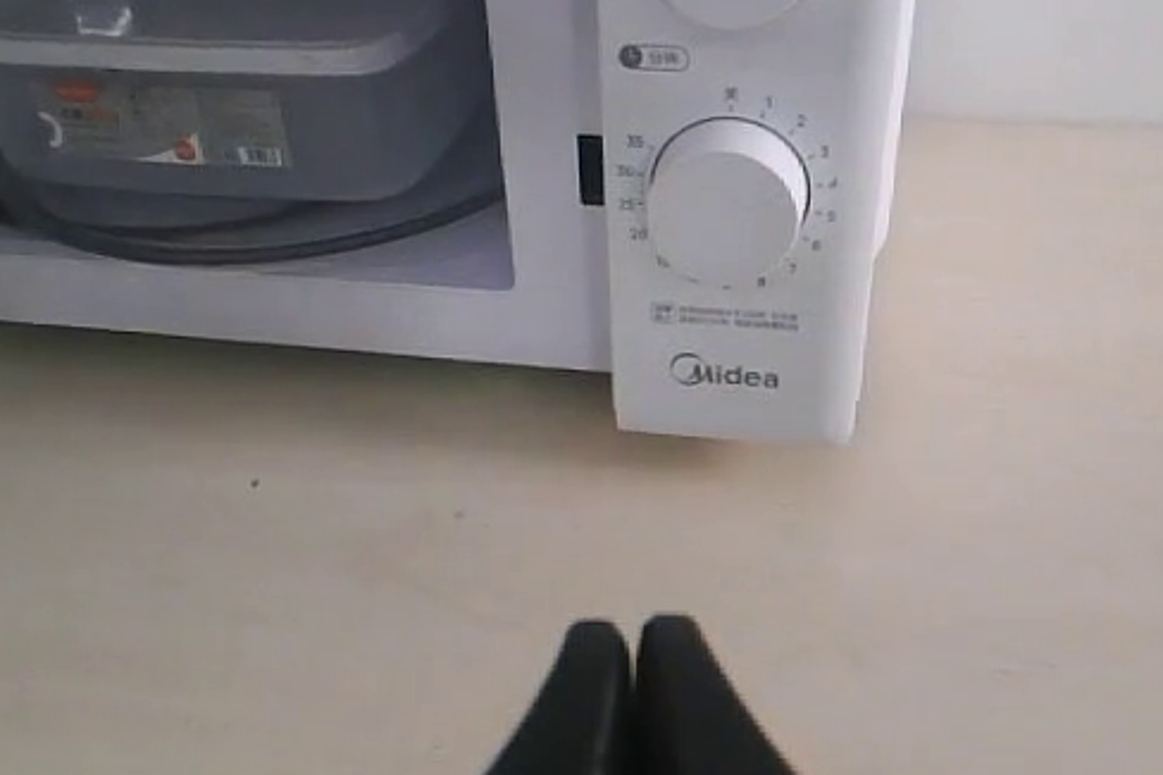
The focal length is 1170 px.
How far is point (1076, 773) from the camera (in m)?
0.298
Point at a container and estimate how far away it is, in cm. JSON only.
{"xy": [218, 60], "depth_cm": 40.6}
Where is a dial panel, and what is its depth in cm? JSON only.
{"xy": [735, 397], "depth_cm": 36.9}
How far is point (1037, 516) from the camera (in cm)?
37.5
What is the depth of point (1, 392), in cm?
45.4
